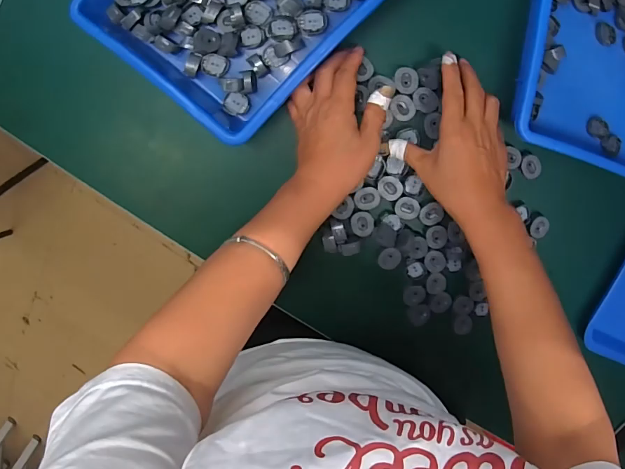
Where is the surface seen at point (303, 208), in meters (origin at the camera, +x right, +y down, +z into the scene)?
(-0.008, -0.022, 0.378)

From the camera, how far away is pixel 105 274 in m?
1.355

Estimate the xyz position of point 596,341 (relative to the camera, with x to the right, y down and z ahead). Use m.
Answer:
(0.415, 0.144, 0.517)

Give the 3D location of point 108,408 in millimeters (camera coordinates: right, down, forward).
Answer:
(-132, 110, 241)

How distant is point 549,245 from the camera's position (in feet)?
1.612

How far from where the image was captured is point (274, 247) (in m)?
0.361

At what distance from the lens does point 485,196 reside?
366 mm

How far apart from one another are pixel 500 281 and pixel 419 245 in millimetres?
155

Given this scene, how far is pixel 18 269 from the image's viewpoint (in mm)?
1412

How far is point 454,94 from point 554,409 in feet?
0.950

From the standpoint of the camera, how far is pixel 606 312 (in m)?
0.512

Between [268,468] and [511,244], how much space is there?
0.895 ft

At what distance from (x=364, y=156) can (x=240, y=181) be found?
6.18 inches

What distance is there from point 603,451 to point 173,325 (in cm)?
36.1

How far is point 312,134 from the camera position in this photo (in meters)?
0.401

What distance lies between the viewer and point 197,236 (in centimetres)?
50.9

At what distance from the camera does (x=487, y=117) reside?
38.6cm
